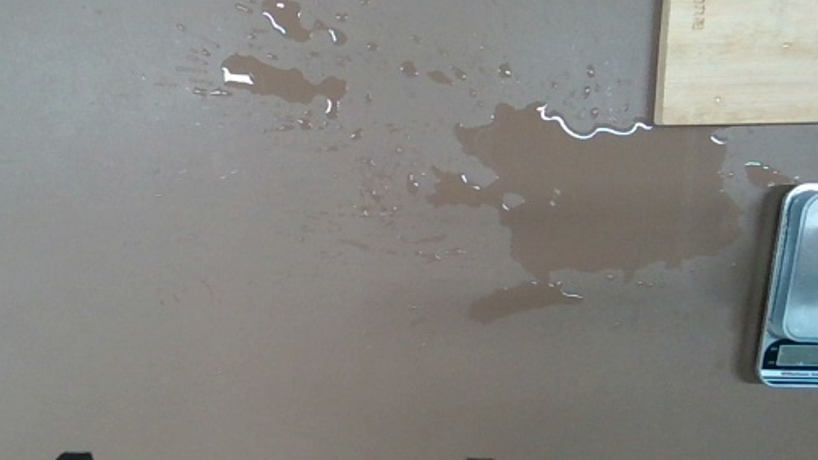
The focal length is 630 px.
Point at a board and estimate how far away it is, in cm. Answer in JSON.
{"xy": [744, 59], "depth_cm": 56.8}
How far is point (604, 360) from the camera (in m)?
0.64
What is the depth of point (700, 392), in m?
0.65
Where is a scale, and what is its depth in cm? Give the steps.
Pixel: (794, 358)
Edge pixels: (794, 188), (794, 386)
Size in the image = 386 − 188 = 198 px
Physical size ≈ 19.9 cm
Depth = focal length × physical size ÷ size in the image = 630 × 19.9 ÷ 198 = 63.3 cm
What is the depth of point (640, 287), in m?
0.63
